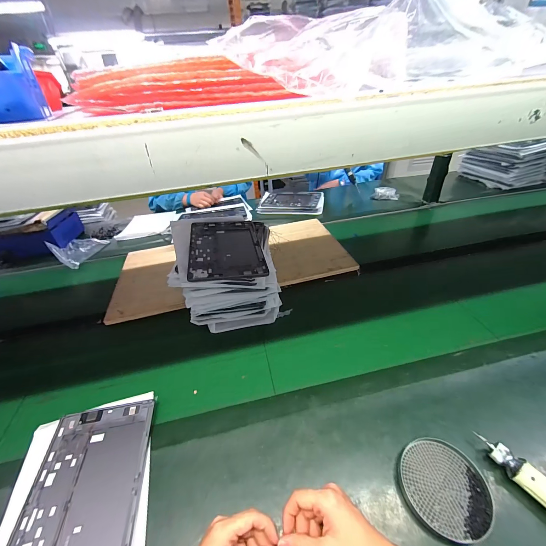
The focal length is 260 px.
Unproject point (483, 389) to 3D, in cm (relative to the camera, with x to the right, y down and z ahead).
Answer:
(38.2, 21.2, 46.7)

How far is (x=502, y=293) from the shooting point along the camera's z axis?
0.64 m

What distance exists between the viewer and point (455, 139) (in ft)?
0.84

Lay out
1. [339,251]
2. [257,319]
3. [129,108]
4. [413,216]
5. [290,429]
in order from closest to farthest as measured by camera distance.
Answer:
[129,108], [290,429], [257,319], [339,251], [413,216]

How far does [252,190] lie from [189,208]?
4.968 feet

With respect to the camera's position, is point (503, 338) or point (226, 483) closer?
point (226, 483)

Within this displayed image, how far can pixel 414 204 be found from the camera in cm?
110.0

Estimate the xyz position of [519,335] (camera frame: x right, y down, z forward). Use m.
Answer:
(0.544, 0.137, 0.566)

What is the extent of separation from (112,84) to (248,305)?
45.6cm

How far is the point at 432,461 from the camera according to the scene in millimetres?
390

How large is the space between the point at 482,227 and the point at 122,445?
1772mm

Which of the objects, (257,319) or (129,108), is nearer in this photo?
(129,108)

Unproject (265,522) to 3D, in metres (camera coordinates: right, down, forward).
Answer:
(-0.010, 0.310, 0.319)

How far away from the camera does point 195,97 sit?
0.919 ft

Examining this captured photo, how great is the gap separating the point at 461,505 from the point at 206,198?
1.24 meters

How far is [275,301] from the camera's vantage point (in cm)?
63.9

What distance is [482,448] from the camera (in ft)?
1.30

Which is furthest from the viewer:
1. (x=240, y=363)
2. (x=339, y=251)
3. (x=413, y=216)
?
(x=413, y=216)

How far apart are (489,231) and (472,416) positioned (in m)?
1.33

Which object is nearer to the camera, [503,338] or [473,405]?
[473,405]

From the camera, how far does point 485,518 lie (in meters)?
0.34

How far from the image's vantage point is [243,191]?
142.9 centimetres

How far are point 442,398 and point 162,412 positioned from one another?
1.664ft
